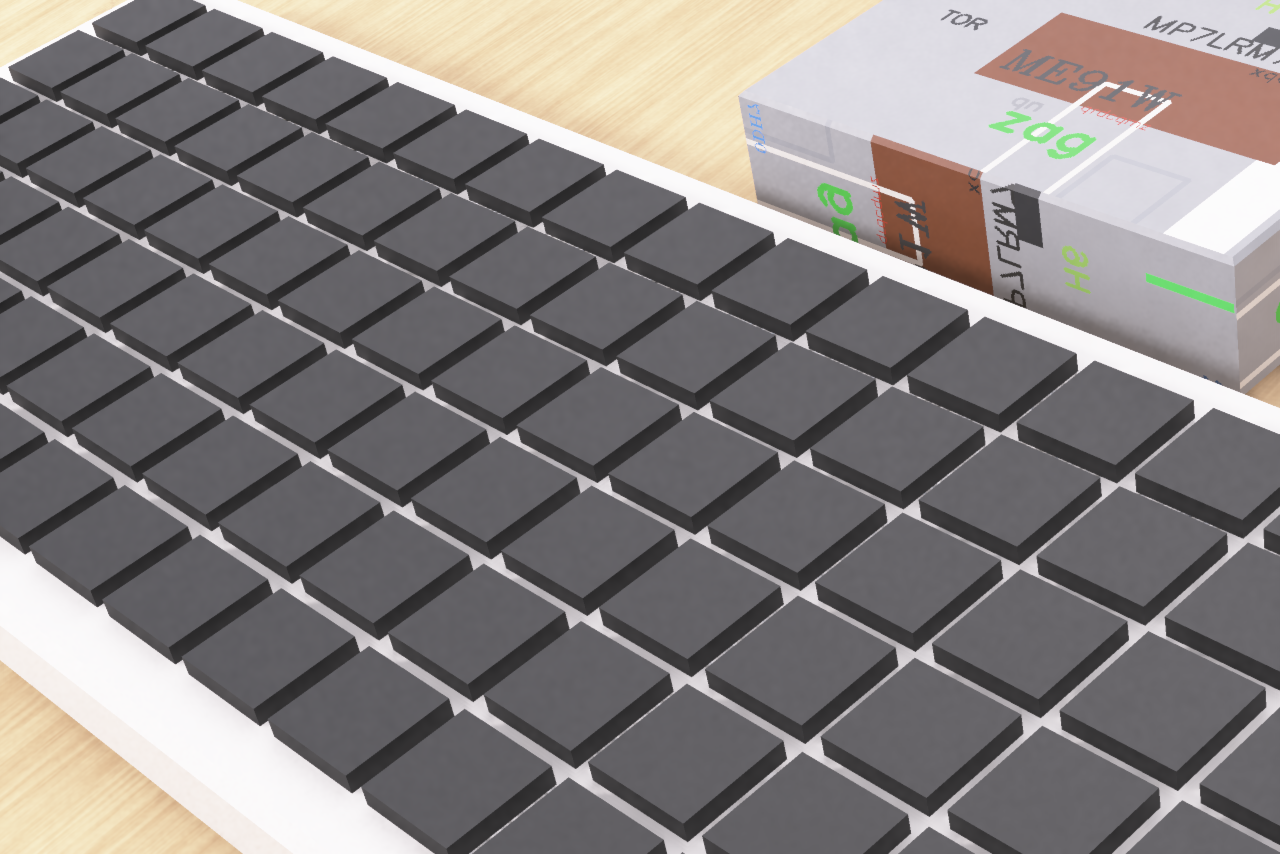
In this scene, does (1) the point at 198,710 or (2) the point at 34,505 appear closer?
(1) the point at 198,710

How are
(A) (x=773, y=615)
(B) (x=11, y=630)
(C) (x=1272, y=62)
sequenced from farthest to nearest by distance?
(C) (x=1272, y=62)
(B) (x=11, y=630)
(A) (x=773, y=615)

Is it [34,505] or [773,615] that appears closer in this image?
[773,615]

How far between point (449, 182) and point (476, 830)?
147mm

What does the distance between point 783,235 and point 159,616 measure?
0.112 metres

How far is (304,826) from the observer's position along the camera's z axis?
0.286 metres

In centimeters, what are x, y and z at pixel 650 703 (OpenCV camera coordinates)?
(0.1, 3.3, 29.0)

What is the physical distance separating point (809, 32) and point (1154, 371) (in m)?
0.144

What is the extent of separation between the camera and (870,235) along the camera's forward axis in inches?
15.00

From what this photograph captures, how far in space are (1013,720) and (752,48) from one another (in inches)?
7.94

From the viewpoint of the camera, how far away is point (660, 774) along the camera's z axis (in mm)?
277

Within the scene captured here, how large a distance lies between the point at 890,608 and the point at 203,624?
0.089m

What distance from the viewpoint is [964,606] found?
0.294 meters

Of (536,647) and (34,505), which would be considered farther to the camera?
(34,505)

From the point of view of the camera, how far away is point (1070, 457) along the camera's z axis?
31.2cm

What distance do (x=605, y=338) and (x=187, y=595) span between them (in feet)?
0.232

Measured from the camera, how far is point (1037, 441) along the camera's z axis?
31.6cm

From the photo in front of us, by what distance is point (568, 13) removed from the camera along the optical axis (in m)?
0.472

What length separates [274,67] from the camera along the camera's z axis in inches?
17.25

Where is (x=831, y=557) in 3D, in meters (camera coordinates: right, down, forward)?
(0.024, 0.016, 0.305)

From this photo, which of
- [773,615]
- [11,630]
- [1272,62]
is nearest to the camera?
[773,615]

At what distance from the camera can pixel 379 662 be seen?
302 millimetres

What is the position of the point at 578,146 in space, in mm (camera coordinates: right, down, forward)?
(-10, -46, 401)
